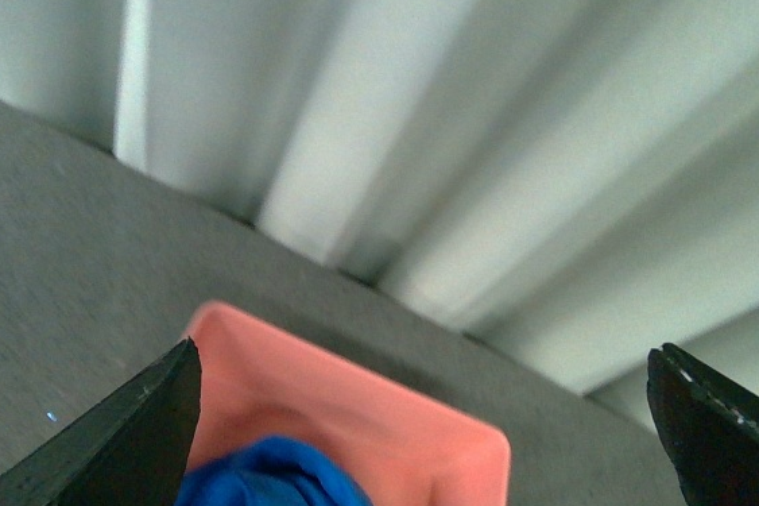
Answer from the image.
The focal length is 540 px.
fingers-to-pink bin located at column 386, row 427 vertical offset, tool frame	0.28m down
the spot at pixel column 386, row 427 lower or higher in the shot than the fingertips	lower
